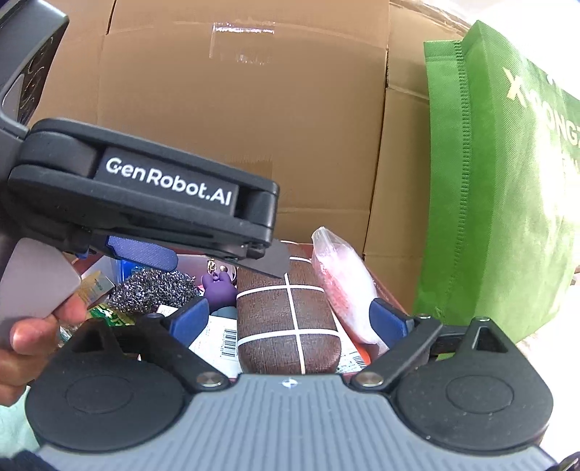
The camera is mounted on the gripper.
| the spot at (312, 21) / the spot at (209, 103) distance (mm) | 140 |
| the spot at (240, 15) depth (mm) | 201 |
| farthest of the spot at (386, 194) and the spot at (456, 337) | spot at (386, 194) |
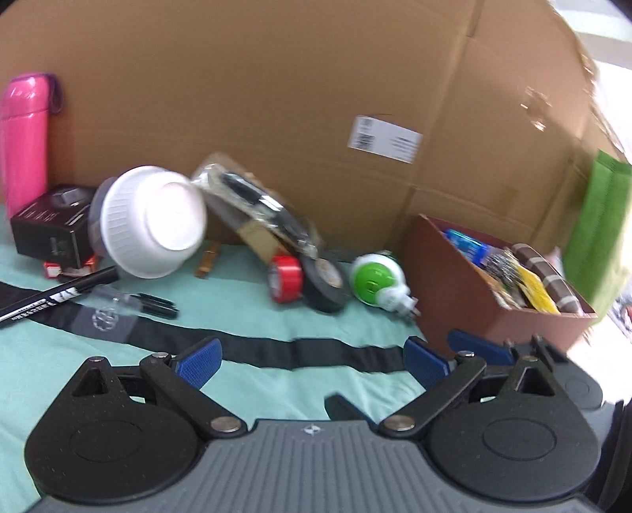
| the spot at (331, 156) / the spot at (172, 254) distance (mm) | 194 |
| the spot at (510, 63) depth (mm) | 243 |
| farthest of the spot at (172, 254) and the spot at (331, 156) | spot at (331, 156) |
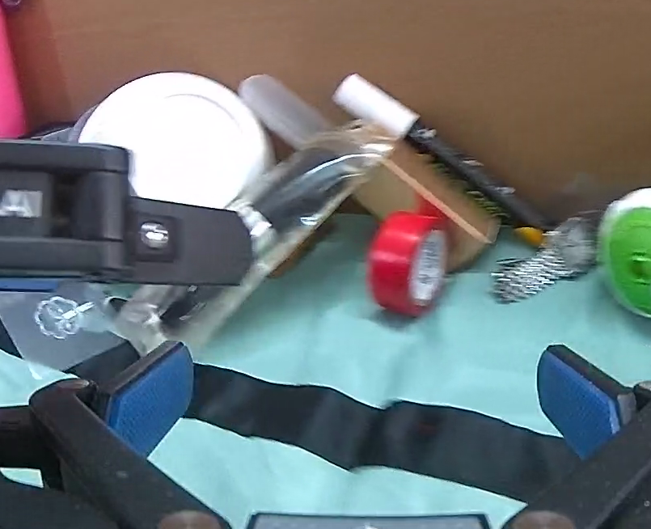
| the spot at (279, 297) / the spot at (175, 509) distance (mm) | 262 |
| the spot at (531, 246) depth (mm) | 327 |
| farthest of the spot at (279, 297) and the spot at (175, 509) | spot at (279, 297) |
